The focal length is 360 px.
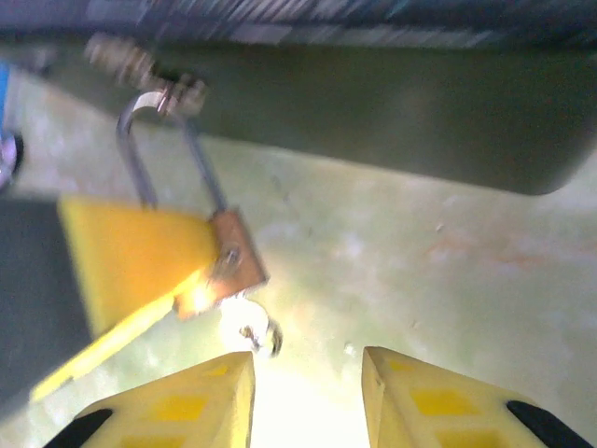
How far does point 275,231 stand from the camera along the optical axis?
0.524ft

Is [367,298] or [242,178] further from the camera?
[242,178]

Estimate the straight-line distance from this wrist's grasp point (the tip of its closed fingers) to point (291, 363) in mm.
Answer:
57

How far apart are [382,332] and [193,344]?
3.47 inches

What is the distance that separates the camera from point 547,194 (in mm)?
119

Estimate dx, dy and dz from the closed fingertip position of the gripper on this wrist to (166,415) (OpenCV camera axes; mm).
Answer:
(-25, -3, -30)

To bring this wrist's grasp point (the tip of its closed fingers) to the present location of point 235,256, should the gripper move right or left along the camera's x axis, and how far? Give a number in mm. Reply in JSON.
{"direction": "left", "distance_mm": 22}

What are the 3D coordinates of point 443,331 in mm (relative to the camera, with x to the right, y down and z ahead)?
(49, 37, 125)

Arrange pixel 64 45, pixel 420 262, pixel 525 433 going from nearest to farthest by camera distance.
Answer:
1. pixel 525 433
2. pixel 64 45
3. pixel 420 262

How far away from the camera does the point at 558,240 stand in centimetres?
11.6

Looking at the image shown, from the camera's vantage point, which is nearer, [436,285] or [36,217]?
[36,217]

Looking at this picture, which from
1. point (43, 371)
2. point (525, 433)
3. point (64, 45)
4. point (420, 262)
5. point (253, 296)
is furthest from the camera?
point (253, 296)

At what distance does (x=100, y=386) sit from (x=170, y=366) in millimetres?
49

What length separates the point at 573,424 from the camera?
0.11 m

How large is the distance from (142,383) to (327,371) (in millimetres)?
97

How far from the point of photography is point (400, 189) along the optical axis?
0.14m

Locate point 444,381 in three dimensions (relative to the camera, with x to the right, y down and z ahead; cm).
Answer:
(2.8, 3.1, 7.2)

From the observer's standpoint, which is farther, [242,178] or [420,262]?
[242,178]

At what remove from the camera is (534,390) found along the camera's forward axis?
11.2 centimetres

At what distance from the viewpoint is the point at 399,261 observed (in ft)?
0.45

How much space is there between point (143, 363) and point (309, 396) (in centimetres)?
8.9

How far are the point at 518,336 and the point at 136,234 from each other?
12.0cm

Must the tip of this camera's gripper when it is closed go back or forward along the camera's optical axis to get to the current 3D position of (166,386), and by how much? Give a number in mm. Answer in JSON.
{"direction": "back", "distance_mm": 20}

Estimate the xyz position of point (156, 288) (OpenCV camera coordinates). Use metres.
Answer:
(-0.038, 0.017, 0.094)

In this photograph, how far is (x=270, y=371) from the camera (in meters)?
0.15

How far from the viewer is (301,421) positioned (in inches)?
5.52

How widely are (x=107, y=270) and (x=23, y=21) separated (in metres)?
0.09
